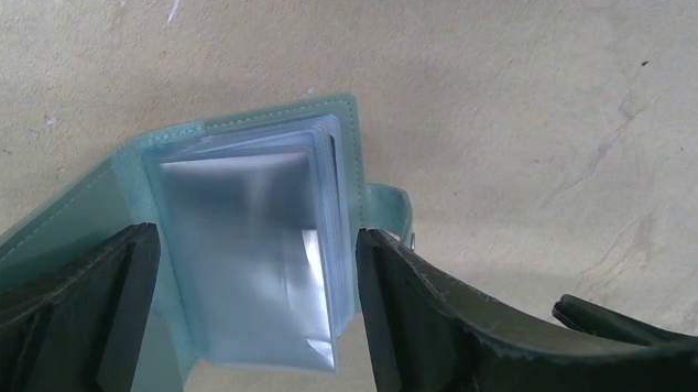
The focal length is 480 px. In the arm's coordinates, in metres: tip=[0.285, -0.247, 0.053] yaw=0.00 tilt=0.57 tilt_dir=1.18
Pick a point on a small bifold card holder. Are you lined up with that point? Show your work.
Small bifold card holder: at (255, 198)
Where the gripper would land: (245, 210)
Offset right in the picture ≈ 0.003 m
Offset up in the picture ≈ 0.005 m
Picture right, in the arm's axes = (cos(yaw), sin(yaw)) = (cos(0.00), sin(0.00)) = (1.000, 0.000)
Picture up, in the arm's axes = (-sin(yaw), cos(yaw)) = (0.000, 1.000)
Move = offset right × picture right + offset up × picture up = 0.003 × (1.000, 0.000) + 0.005 × (0.000, 1.000) = (0.003, 0.005) m
Goal = tip + move = (0.285, -0.247) + (0.003, 0.005) = (0.288, -0.242) m
Distance to move = √(0.003² + 0.005²) = 0.006 m
Lined up (within 0.02 m)? 0.006 < 0.02, so yes
